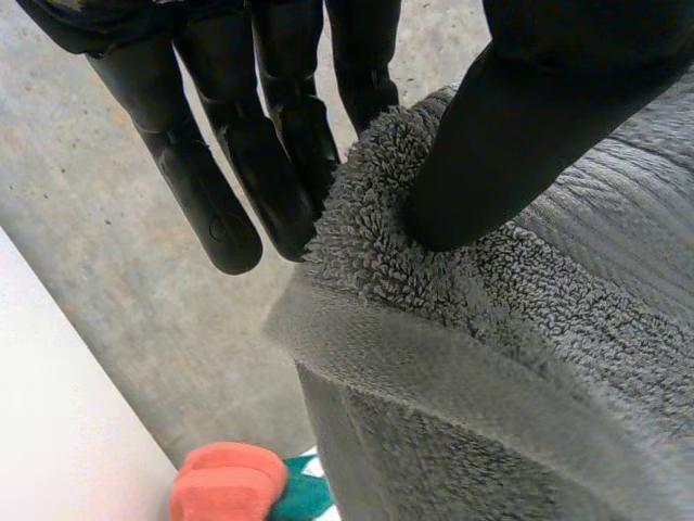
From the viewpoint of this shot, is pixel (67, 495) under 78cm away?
yes

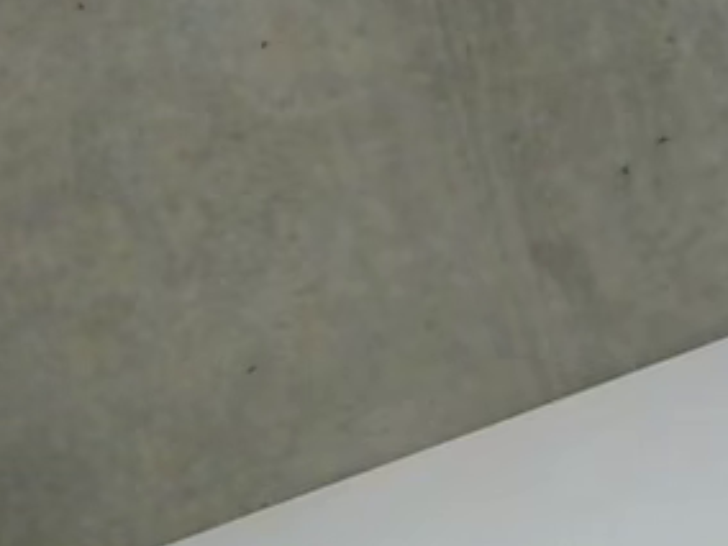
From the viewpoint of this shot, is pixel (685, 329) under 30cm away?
no

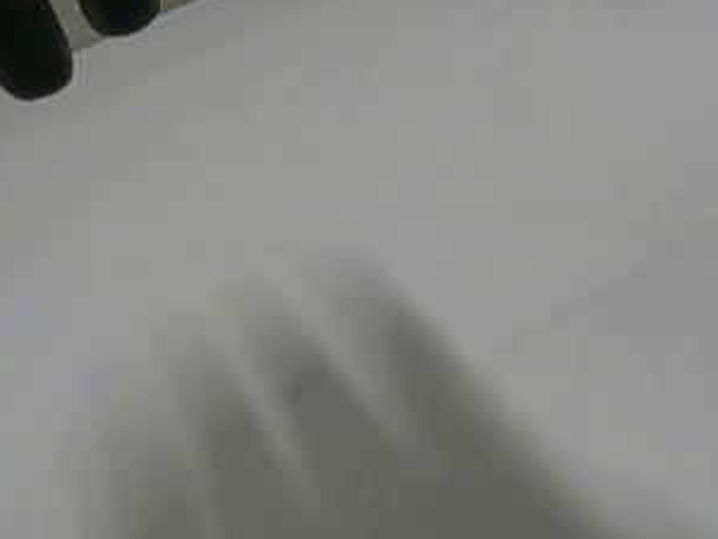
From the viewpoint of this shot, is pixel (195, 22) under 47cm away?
no

